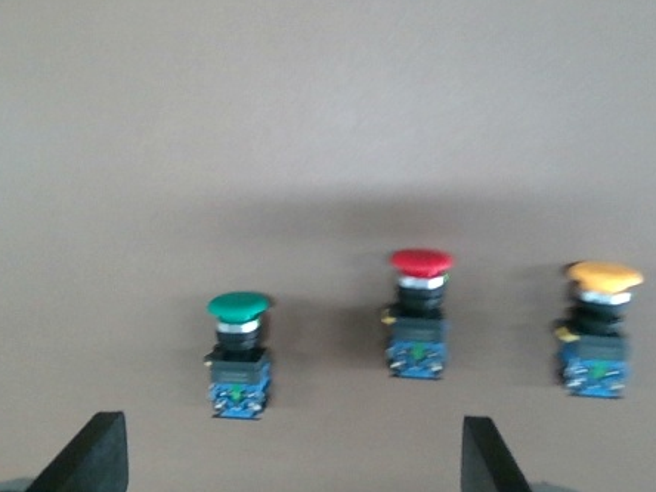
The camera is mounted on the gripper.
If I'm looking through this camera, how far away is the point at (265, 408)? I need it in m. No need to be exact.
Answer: 0.40 m
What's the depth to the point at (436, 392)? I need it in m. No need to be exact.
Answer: 0.40 m
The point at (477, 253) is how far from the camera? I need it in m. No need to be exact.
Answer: 0.38 m
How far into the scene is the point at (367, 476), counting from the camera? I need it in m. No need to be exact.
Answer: 0.41 m
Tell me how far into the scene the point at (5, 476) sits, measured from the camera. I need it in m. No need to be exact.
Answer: 0.44 m
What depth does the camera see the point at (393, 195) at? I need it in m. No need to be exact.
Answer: 0.38 m
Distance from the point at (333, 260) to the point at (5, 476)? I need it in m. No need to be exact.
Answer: 0.30 m
